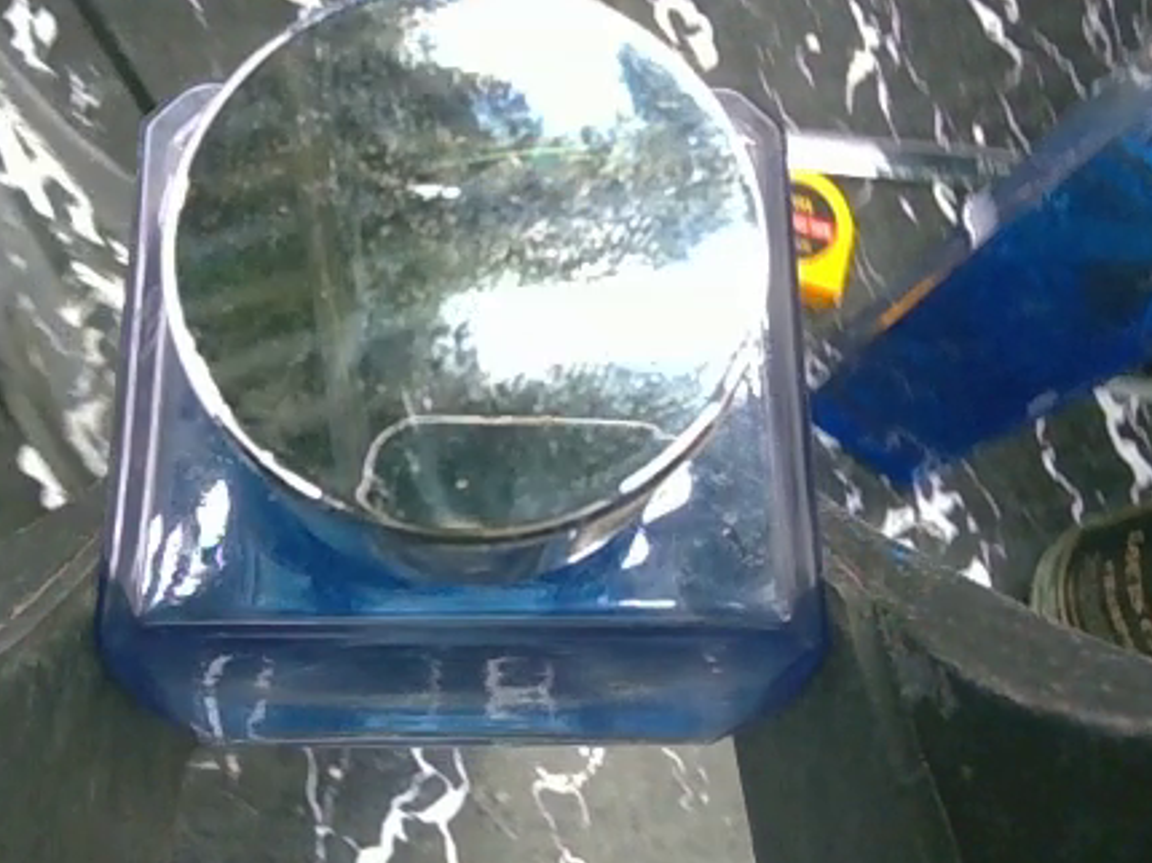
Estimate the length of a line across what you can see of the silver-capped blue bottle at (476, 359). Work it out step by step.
True size ≈ 6.1 cm
Edges: (124, 359), (797, 359)
Size in pixels = 797 - 124 = 673 px
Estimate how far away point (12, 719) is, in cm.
8.1
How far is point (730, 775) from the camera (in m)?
0.433
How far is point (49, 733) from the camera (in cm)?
8.8
